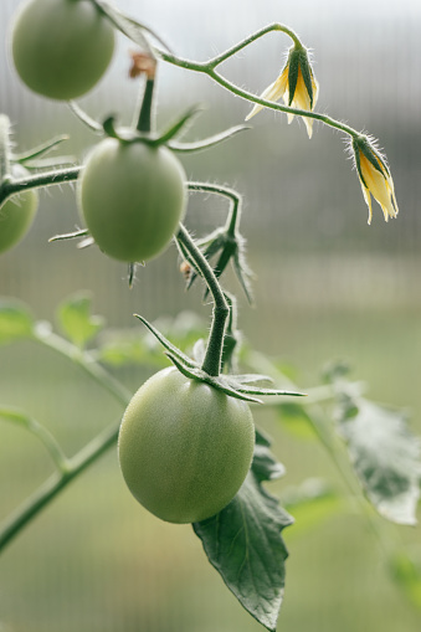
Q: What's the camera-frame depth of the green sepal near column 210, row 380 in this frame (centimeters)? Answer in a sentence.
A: The camera is separated from the green sepal near column 210, row 380 by 33.6 cm.
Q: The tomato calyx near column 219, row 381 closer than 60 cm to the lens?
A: Yes.
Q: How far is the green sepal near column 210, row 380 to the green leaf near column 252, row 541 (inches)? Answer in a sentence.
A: Measured point to point, the green sepal near column 210, row 380 and the green leaf near column 252, row 541 are 2.1 in apart.
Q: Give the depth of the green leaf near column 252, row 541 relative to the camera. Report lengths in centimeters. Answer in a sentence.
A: Relative to the camera, the green leaf near column 252, row 541 sits at a depth of 35.1 cm.
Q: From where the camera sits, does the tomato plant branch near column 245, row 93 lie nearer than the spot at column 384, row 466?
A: Yes.
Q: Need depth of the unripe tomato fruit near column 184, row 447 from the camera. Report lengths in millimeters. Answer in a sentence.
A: The unripe tomato fruit near column 184, row 447 lies at roughly 325 mm from the camera.
